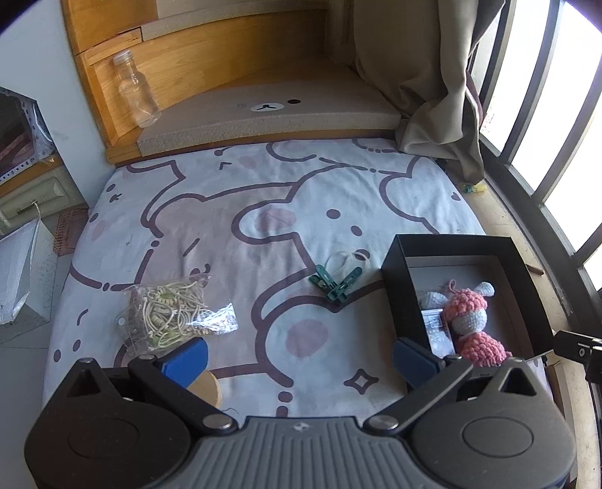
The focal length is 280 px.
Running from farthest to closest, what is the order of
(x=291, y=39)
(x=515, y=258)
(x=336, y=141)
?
(x=291, y=39)
(x=336, y=141)
(x=515, y=258)

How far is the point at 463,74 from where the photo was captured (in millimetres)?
345

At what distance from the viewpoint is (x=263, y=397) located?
0.268m

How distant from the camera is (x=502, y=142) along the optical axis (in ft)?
1.538

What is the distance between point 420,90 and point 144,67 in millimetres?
610

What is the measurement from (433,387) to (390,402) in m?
0.224

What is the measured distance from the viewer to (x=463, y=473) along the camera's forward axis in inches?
1.52

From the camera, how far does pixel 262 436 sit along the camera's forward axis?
5.5 cm

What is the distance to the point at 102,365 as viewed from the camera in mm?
274

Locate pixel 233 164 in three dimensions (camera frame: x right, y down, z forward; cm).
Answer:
(-12.3, -20.3, 48.0)

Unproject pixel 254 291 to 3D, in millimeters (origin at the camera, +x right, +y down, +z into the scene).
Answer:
(-55, 20, 333)

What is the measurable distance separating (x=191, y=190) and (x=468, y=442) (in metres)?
0.487

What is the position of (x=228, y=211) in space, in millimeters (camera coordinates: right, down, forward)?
(-108, -95, 407)

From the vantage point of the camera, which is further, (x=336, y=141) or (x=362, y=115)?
(x=336, y=141)

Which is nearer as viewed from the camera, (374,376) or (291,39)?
(374,376)

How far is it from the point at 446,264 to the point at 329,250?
169 millimetres

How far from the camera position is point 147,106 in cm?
44.9

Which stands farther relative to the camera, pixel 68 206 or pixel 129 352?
pixel 68 206

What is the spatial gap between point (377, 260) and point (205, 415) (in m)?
0.331

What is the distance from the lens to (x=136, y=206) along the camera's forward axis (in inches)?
16.65

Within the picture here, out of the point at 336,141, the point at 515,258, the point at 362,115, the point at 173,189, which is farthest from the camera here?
the point at 336,141

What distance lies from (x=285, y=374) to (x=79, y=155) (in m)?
0.626

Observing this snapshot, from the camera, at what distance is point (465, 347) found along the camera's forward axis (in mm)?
269
